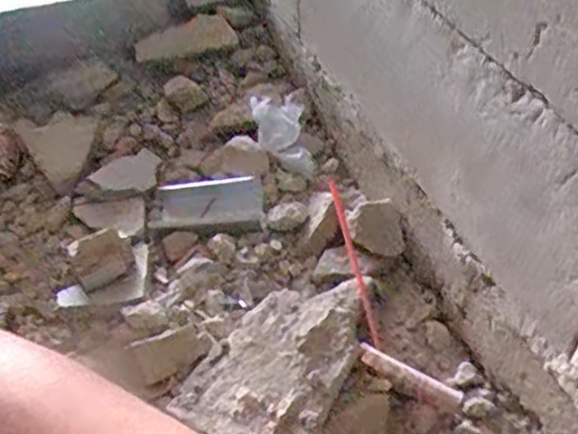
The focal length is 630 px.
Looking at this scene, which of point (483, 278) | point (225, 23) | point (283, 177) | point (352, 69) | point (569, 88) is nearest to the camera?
point (569, 88)

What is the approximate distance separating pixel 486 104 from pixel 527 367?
25.5cm

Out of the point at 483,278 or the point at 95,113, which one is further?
the point at 95,113

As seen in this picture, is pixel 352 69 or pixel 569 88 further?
pixel 352 69

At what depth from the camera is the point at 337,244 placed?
78.3cm

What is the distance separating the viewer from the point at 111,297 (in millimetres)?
746

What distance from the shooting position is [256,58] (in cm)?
100.2

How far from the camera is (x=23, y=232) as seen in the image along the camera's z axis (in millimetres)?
878

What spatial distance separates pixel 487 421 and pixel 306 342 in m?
0.203

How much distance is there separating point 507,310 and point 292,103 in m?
0.449

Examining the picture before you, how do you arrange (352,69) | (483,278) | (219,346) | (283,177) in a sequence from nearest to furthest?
1. (483,278)
2. (219,346)
3. (352,69)
4. (283,177)

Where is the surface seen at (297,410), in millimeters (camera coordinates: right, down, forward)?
(9, 190, 619)

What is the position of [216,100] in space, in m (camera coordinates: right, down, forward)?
(-0.111, -0.178, 0.972)

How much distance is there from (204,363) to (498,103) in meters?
0.403

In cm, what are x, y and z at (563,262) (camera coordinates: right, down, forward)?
(21.7, 3.6, 48.8)

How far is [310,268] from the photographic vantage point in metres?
0.783

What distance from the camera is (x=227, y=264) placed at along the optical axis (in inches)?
30.73

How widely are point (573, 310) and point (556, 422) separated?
143 mm

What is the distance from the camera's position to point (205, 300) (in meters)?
0.761

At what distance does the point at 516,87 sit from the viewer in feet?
1.573

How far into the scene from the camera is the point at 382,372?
65.0 centimetres

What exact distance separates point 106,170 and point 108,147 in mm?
32

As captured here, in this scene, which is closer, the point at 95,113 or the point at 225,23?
the point at 95,113
